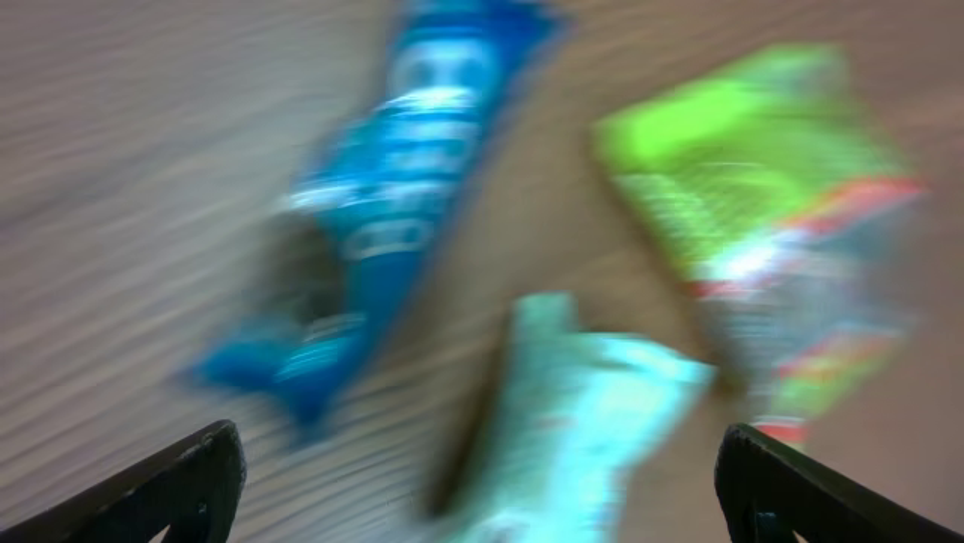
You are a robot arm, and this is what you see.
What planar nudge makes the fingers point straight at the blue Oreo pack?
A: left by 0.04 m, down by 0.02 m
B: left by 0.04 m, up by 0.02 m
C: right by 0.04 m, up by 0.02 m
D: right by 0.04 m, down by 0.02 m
B

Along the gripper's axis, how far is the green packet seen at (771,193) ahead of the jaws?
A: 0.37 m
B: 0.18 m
B

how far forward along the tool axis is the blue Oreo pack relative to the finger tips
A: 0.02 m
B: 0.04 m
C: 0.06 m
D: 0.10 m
D

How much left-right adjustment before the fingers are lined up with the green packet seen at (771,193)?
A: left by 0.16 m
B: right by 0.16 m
B

